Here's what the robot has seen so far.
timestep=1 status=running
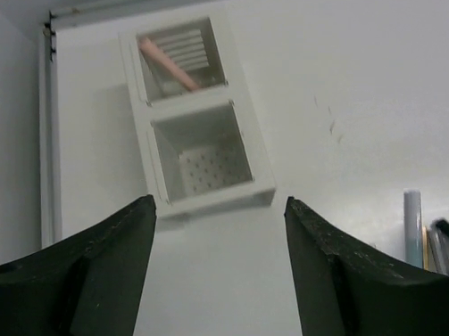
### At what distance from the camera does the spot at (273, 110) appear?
Estimated at 17.5 inches.

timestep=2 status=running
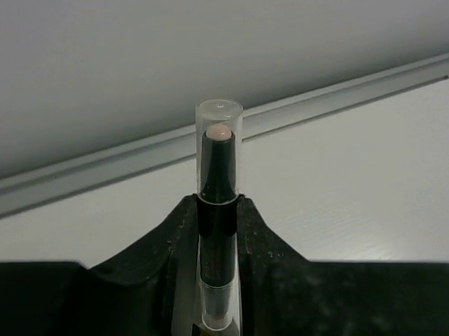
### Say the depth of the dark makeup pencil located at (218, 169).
Approximately 5.3 inches.

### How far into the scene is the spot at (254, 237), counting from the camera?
Roughly 3.8 inches.

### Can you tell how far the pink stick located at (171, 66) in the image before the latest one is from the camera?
The camera is 14.0 inches from the pink stick located at (171, 66) in the image before the latest one.

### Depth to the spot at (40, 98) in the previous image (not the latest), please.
Estimated at 20.2 inches.

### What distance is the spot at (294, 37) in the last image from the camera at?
Its depth is about 16.0 inches.

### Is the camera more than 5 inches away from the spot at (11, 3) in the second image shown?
Yes.

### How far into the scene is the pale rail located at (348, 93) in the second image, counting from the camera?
19.8 inches.

